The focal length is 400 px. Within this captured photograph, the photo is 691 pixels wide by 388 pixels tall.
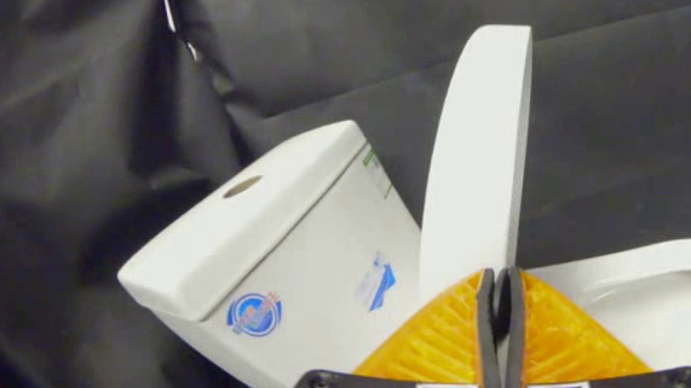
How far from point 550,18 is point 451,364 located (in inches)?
25.47

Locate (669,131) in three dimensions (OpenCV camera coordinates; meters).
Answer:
(0.616, -0.121, 0.567)

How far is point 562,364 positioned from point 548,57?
25.02 inches

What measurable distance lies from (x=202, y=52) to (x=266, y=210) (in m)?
0.481

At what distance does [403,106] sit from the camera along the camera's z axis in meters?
0.662

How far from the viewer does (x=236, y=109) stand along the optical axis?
2.254 ft

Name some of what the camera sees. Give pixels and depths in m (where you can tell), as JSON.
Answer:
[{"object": "cistern", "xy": [275, 239], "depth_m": 0.318}, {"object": "toilet lid", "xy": [478, 155]}]

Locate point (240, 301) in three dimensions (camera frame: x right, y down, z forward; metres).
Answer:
(-0.083, 0.089, 0.274)

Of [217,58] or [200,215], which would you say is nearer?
[200,215]

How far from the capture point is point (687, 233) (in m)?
0.689

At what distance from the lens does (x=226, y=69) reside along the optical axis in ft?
2.173

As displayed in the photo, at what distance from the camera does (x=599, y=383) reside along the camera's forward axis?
63mm

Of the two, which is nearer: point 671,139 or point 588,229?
point 671,139

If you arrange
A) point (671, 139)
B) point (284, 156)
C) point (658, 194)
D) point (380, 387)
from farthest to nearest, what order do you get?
1. point (658, 194)
2. point (671, 139)
3. point (284, 156)
4. point (380, 387)

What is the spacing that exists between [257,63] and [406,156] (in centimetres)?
32.9

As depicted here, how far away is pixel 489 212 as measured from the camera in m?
0.140

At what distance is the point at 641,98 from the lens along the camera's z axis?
0.548m

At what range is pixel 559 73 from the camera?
1.854 feet
